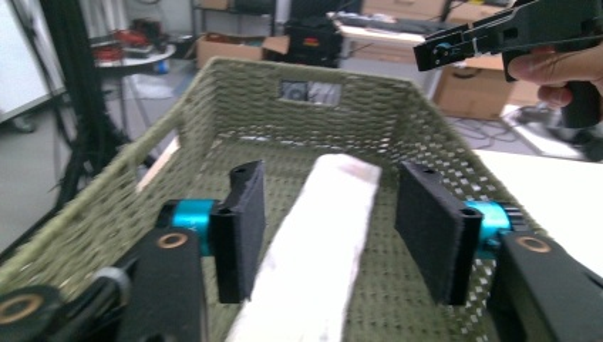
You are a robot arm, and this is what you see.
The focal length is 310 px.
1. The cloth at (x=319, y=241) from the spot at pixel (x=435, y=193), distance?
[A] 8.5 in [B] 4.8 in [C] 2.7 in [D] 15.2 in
[A] 8.5 in
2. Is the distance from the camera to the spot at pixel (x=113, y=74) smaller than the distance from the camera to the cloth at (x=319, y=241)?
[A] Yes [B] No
[B] No
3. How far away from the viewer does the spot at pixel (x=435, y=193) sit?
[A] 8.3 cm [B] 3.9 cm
[A] 8.3 cm
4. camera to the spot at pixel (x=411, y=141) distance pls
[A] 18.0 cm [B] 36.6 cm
[B] 36.6 cm
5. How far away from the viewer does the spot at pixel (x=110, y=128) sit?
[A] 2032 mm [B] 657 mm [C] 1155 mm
[C] 1155 mm
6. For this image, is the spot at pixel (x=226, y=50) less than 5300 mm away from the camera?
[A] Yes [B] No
[A] Yes
